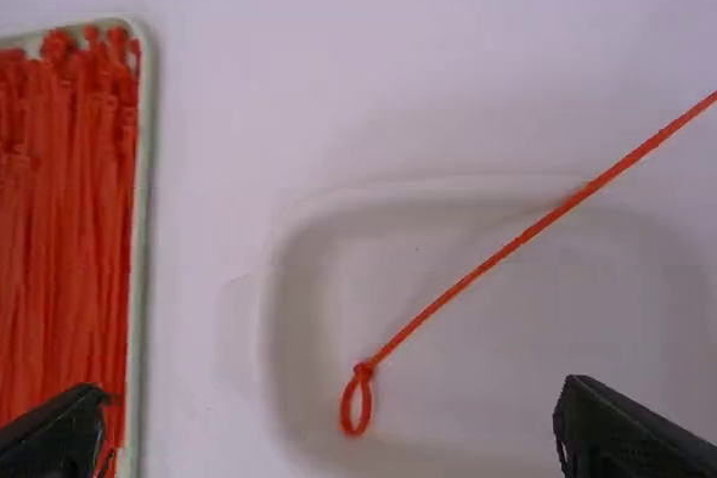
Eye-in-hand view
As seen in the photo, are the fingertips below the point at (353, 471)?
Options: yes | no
no

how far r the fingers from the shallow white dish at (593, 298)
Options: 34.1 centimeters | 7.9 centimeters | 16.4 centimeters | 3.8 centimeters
16.4 centimeters

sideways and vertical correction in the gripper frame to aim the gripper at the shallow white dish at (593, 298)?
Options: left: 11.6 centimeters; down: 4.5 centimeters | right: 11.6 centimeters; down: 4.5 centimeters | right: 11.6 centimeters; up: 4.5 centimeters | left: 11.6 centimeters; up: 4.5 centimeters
right: 11.6 centimeters; down: 4.5 centimeters

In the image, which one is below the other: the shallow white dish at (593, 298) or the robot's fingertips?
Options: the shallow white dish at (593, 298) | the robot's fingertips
the robot's fingertips

